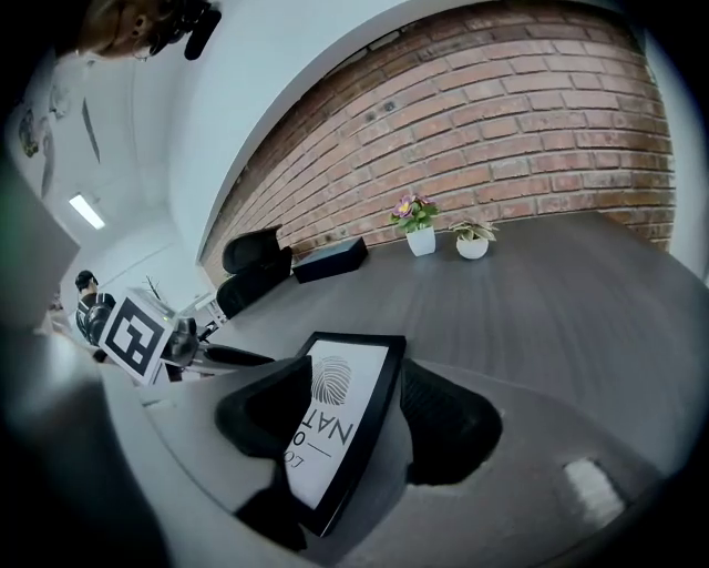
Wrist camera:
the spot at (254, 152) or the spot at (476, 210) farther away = The spot at (254, 152)
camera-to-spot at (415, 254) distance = 412 millimeters
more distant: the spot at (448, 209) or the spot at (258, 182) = The spot at (258, 182)
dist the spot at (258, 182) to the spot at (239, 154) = 202 millimeters
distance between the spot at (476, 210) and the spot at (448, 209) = 88 millimeters
